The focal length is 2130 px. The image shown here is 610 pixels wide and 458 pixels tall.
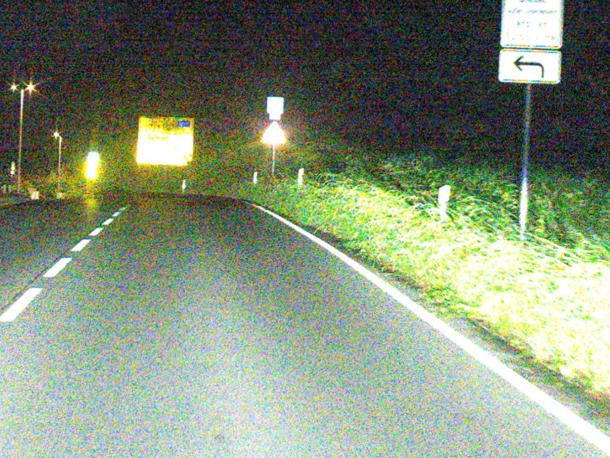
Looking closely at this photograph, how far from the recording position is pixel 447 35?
98.1 feet

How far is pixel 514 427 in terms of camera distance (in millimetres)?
11595

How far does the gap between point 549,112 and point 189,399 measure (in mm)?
15228

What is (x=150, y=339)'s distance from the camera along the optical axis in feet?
53.7

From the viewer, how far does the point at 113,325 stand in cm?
1763

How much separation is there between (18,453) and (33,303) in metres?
9.38

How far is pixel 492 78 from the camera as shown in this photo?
27.1 metres

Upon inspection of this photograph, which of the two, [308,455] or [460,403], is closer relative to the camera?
[308,455]

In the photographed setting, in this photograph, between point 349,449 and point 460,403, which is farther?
point 460,403

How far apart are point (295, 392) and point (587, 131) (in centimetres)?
1254

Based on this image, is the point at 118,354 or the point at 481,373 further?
the point at 118,354

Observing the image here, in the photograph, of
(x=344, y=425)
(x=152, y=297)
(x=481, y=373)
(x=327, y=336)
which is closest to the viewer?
(x=344, y=425)

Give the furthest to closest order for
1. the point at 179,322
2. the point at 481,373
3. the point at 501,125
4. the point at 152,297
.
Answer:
the point at 501,125, the point at 152,297, the point at 179,322, the point at 481,373

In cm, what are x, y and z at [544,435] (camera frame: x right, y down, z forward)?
(125, 107, 1128)

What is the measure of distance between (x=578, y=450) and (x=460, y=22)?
19105 millimetres

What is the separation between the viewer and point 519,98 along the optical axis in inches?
1063

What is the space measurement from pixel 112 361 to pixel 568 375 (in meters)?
3.15

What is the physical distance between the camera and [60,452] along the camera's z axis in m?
10.4

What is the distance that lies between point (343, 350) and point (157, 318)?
3034 millimetres

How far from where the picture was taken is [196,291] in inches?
855

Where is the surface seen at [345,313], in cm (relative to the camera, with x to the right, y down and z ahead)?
(36, 74, 1895)

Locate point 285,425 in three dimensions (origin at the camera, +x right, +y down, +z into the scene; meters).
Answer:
(-0.11, 1.04, 11.47)

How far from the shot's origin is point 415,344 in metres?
16.2
